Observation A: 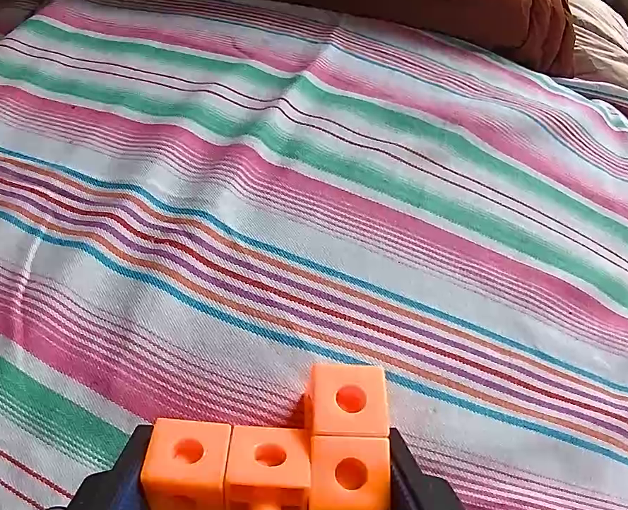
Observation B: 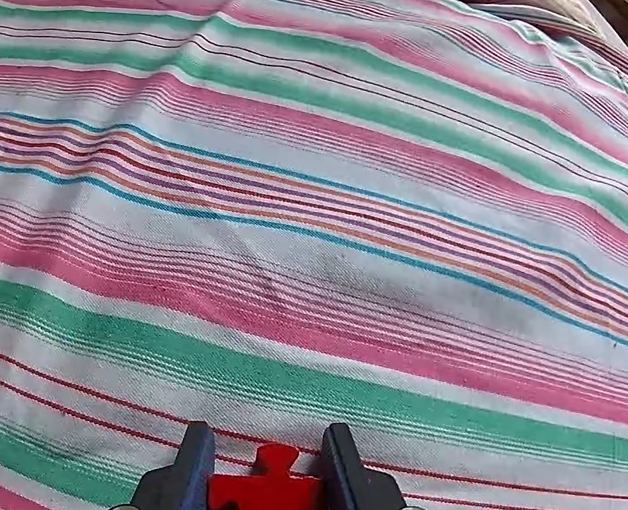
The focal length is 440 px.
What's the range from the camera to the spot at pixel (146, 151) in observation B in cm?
It's roughly 15.6 cm from the lens.

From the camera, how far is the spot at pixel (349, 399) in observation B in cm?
It's 12.3 cm away.

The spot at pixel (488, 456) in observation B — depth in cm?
That's 12.1 cm.

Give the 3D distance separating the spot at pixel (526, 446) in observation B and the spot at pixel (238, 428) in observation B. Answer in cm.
Approximately 9.7 cm.

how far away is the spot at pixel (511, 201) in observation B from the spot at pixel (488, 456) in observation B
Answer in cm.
That's roughly 11.2 cm.

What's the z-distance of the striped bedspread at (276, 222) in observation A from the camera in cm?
The depth is 15.2 cm.

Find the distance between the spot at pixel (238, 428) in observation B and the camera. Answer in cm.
Somewhere near 11.2 cm.

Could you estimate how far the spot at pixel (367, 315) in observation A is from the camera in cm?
Roughly 13.7 cm from the viewpoint.

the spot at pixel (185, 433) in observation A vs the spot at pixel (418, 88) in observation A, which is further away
That would be the spot at pixel (418, 88) in observation A.

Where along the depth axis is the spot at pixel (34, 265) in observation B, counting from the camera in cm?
Roughly 12.3 cm from the viewpoint.

